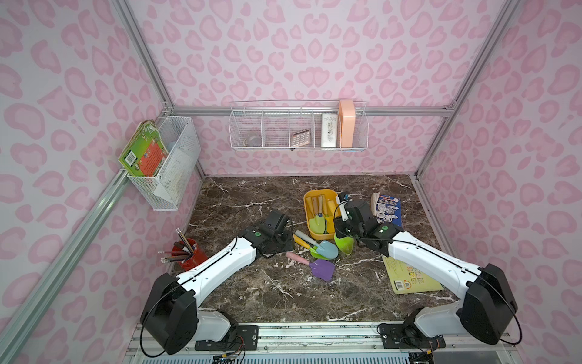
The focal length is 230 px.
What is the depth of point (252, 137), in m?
0.950
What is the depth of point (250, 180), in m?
1.218
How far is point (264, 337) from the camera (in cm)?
76.2
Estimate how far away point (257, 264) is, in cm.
92.1
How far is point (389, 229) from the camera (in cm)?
59.6
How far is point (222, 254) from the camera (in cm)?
52.0
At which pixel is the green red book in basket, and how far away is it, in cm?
(145, 153), 73.5 cm
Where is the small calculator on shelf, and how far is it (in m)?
(302, 137), 0.955 m
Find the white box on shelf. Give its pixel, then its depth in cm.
(329, 122), 93.7 cm
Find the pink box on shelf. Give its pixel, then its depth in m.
(347, 114), 0.828 m
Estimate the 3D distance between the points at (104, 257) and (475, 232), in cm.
129.3
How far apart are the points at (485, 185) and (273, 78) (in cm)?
90.5
